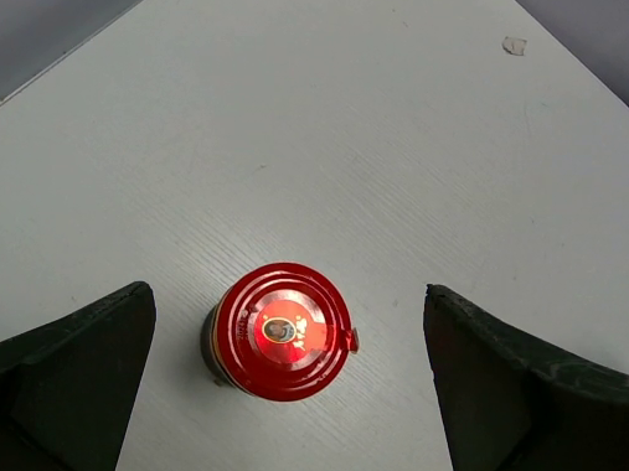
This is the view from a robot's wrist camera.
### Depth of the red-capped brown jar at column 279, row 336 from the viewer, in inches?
Roughly 9.0 inches from the viewpoint.

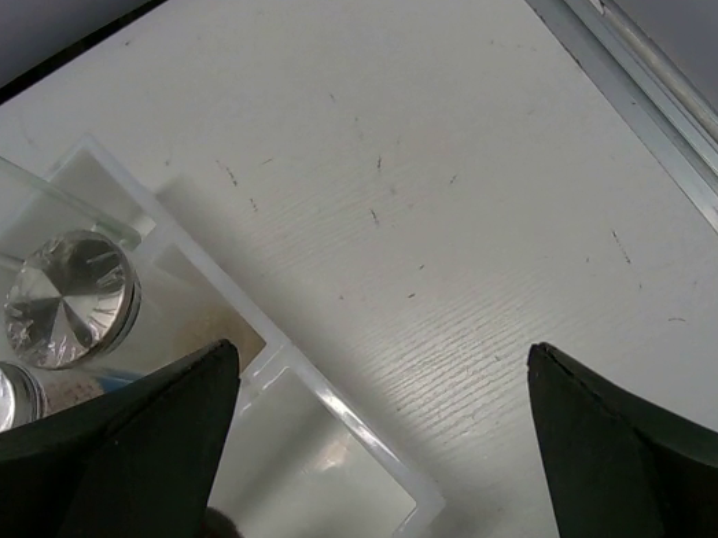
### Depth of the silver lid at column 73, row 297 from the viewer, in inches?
Roughly 9.9 inches from the viewpoint.

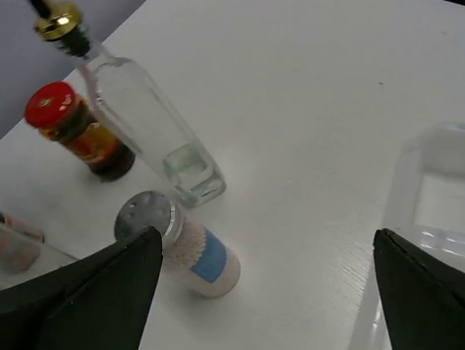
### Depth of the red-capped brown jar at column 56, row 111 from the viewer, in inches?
Roughly 17.5 inches from the viewpoint.

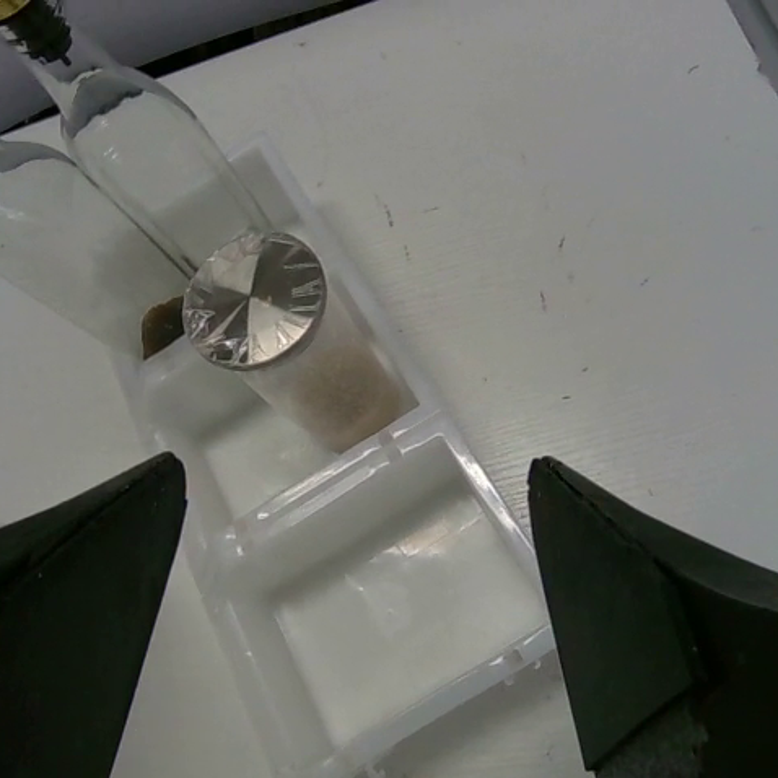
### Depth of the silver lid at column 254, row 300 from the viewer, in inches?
Roughly 11.2 inches from the viewpoint.

